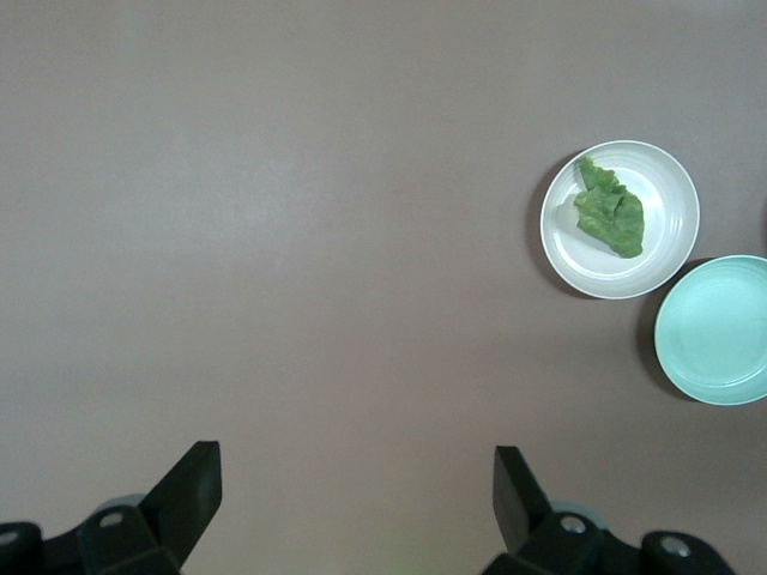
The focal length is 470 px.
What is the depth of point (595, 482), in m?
0.65
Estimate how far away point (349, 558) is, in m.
0.68
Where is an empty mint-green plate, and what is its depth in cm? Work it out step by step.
Pixel: (719, 330)
Edges: (710, 260), (710, 403)
Size in the image = 403 - 260 = 143 px
True size ≈ 19.1 cm
Depth = focal length * true size / size in the image = 470 * 19.1 / 143 = 62.8 cm
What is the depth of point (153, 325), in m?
0.64
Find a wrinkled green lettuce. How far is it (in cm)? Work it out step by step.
Pixel: (613, 212)
Edges: (591, 235), (624, 185)
Size in the image = sqrt((624 - 591)^2 + (235 - 185)^2) = 60 px
True size ≈ 7.8 cm
Depth = focal length * true size / size in the image = 470 * 7.8 / 60 = 61.1 cm
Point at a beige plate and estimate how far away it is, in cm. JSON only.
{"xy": [668, 194], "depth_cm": 58.4}
